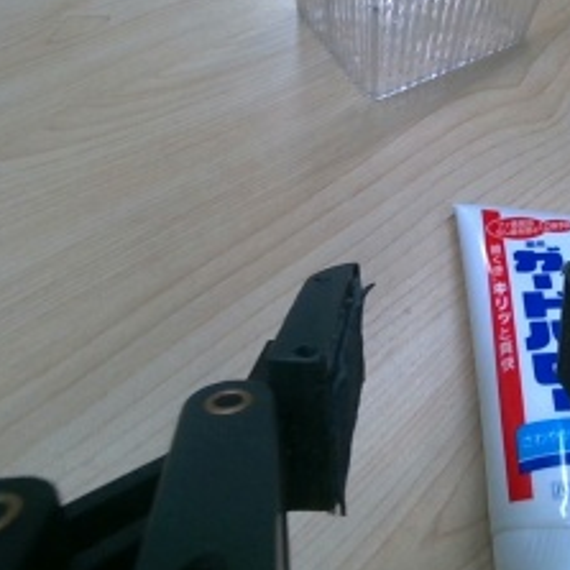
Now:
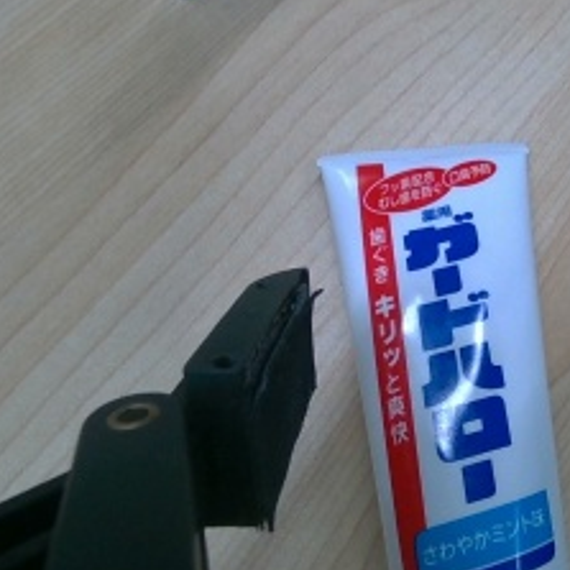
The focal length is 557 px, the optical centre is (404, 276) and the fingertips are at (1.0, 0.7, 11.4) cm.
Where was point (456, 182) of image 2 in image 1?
[548, 229]
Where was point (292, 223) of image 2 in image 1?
[428, 243]
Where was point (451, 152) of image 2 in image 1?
[544, 213]
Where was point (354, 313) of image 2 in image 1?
[475, 292]
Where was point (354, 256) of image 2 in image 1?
[478, 258]
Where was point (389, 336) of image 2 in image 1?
[503, 305]
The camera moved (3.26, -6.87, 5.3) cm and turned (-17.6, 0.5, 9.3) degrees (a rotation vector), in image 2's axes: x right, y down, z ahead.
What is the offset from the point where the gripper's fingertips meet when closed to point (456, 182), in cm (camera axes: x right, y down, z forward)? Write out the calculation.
Match in image 1: (548, 229)
Lens distortion: small
With the camera's turn undone = (548, 229) rotated by (17.6, -0.5, -9.3) degrees = (530, 22)
Disparity in y = 22 - 182 = -160 px
Pixels from centre = 22 - 276 = -254 px
Depth = (focal length * move down - pixels from centre * move ahead) / disparity = (557 * (-6.87) - (-254) * 5.3) / (-160) = (-3826.59 - (-1346.2)) / (-160) = -2480.39 / (-160) = 15.5 cm
Right of the camera = (x - centre x) * depth / focal length = (456 - 404) * 15.5 / 557 = 1.4 cm
Down from the camera = (y - centre y) * depth / focal length = (182 - 276) * 15.5 / 557 = -2.6 cm
From the fingertips = (right, down, depth) - fingertips = (1.4, -2.6, 15.5) - (1.0, 0.7, 11.4) = (0.4, -3.3, 4.1) cm
Would the fingertips close on that exact spot? no
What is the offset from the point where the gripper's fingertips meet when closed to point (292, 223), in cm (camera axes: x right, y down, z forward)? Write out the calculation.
Match in image 1: (428, 243)
Lens distortion: small
With the camera's turn undone = (428, 243) rotated by (17.6, -0.5, -9.3) degrees = (404, 60)
Disparity in y = 60 - 223 = -163 px
Pixels from centre = 60 - 276 = -216 px
Depth = (focal length * move down - pixels from centre * move ahead) / disparity = (557 * (-6.87) - (-216) * 5.3) / (-163) = (-3826.59 - (-1144.8)) / (-163) = -2681.79 / (-163) = 16.5 cm
Right of the camera = (x - centre x) * depth / focal length = (292 - 404) * 16.5 / 557 = -3.3 cm
Down from the camera = (y - centre y) * depth / focal length = (223 - 276) * 16.5 / 557 = -1.6 cm
From the fingertips = (right, down, depth) - fingertips = (-3.3, -1.6, 16.5) - (1.0, 0.7, 11.4) = (-4.3, -2.3, 5.1) cm
Would the fingertips close on that exact spot? no
